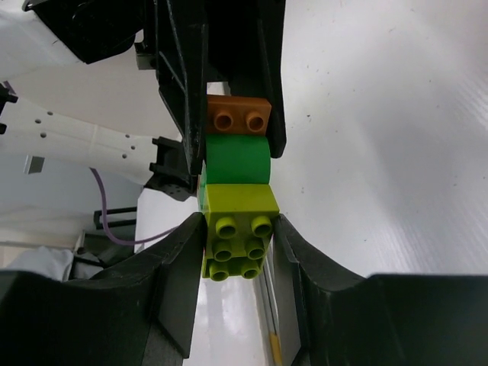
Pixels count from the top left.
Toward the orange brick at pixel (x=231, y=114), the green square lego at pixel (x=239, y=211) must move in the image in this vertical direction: up.
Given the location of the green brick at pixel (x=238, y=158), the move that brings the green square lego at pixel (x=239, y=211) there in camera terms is 1 millimeter to the left, 24 millimeters up and 13 millimeters forward.
